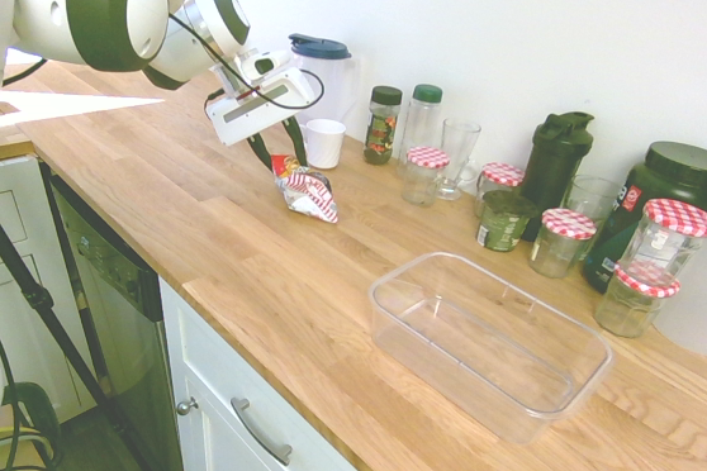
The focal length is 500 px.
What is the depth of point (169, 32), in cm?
73.1
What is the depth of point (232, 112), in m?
0.905
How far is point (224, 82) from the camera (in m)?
0.852
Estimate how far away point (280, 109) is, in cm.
87.5
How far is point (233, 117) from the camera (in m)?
0.909
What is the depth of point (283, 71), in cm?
83.1
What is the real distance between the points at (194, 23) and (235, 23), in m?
0.059
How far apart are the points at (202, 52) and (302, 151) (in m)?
0.244
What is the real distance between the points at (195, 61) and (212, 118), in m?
0.167
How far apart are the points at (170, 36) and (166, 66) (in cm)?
4.2
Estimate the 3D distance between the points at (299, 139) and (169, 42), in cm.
26.9
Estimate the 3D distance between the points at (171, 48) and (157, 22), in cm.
4.7
